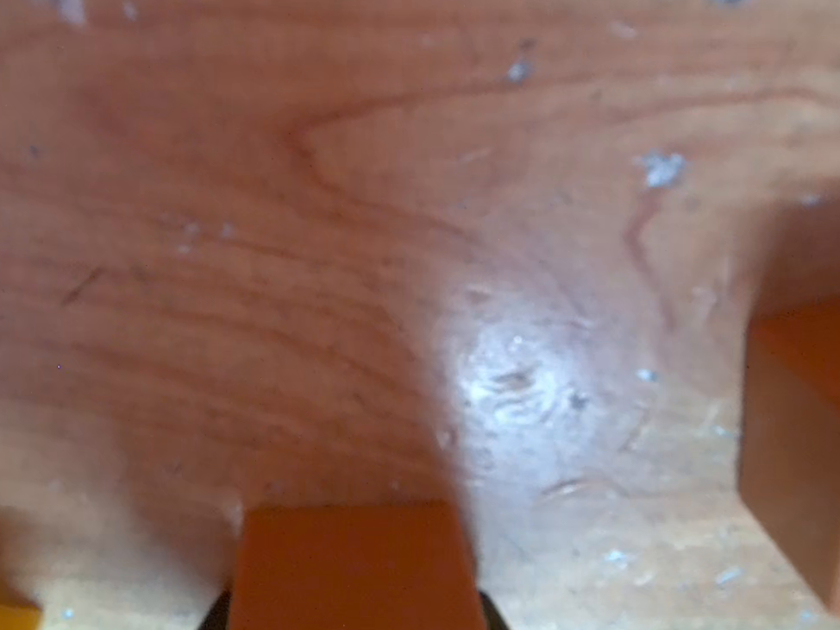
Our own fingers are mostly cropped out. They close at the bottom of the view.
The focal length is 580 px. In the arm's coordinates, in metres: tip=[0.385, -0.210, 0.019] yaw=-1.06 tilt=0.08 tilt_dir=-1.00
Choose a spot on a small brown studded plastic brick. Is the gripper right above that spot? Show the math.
Small brown studded plastic brick: pixel (352, 567)
Spot straight below the gripper: (341, 617)
Offset right in the image: about 0.001 m
Offset up in the image: about 0.021 m
Image right, in the arm's axes = (cos(yaw), sin(yaw)) = (cos(-1.06), sin(-1.06)) = (0.489, -0.872)
Image up, in the arm's axes = (-sin(yaw), cos(yaw)) = (0.872, 0.489)
Move = offset right * image right + offset up * image up = 0.001 * (0.489, -0.872) + 0.021 * (0.872, 0.489) = (0.019, 0.009) m
Target = tip + move = (0.385, -0.210) + (0.019, 0.009) = (0.404, -0.201) m
Length of the move = sqrt(0.019^2 + 0.009^2) = 0.021 m
Lined up (within 0.02 m)? 0.021 >= 0.02, so no
